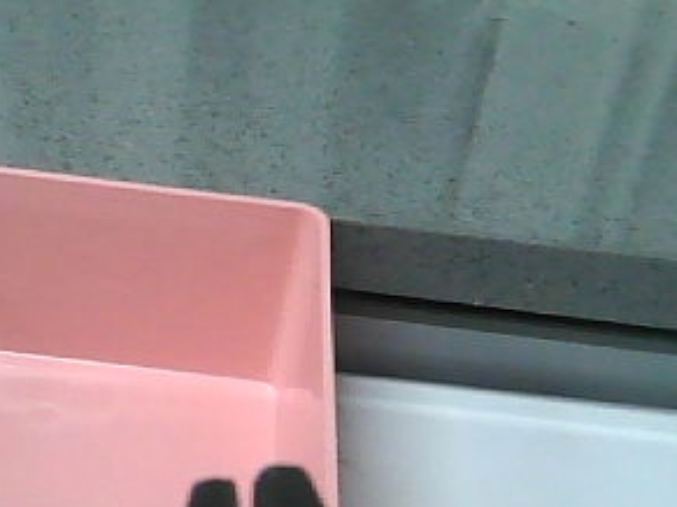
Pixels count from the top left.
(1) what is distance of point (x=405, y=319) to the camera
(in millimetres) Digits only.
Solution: 597
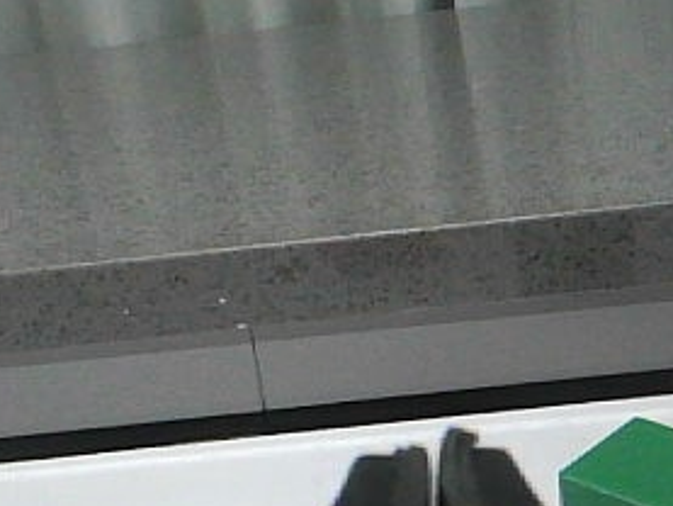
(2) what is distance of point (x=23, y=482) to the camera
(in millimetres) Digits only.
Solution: 569
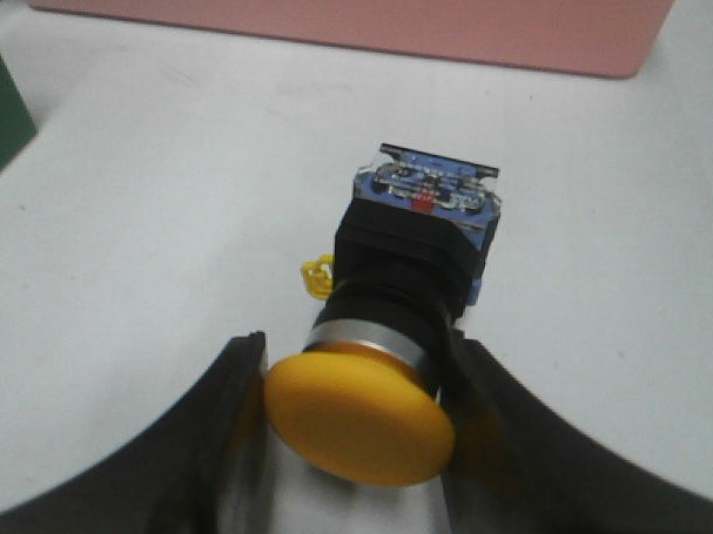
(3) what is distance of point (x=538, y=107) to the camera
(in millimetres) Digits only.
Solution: 243
